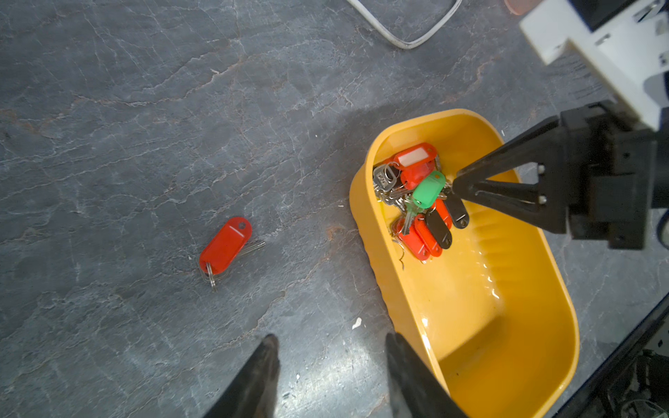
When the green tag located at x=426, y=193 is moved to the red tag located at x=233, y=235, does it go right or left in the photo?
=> left
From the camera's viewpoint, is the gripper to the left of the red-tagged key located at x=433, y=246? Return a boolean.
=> true
